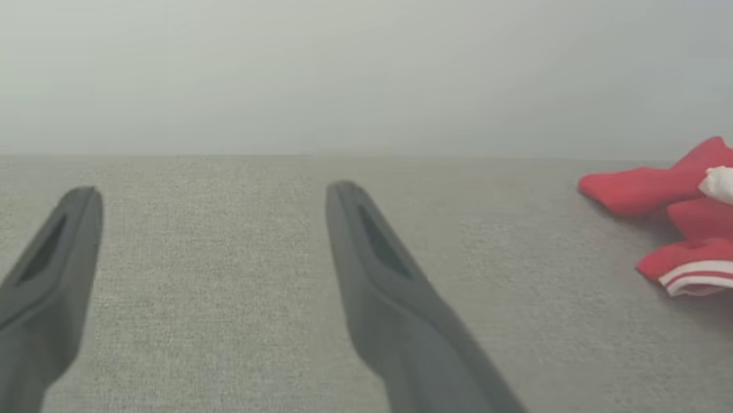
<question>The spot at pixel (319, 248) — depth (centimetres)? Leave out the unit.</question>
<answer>35.2</answer>
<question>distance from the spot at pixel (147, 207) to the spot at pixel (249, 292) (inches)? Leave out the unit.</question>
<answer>4.5</answer>
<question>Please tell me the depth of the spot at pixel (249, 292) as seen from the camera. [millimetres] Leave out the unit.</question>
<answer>309</answer>
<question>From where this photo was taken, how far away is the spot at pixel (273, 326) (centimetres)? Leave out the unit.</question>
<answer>29.0</answer>
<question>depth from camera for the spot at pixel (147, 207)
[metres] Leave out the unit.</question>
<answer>0.369</answer>
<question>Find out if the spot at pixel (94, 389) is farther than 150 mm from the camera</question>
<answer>Yes</answer>
